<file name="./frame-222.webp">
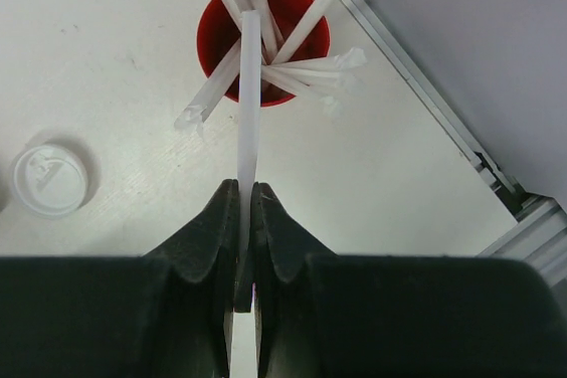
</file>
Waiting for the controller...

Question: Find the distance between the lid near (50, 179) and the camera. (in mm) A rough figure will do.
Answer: Around 481mm

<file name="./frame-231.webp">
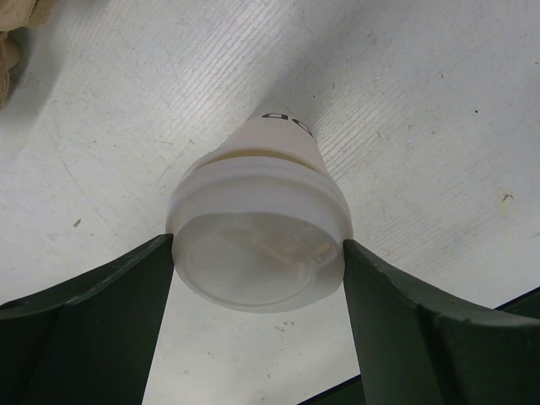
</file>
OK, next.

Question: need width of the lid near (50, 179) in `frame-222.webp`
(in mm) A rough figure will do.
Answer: Around 91mm

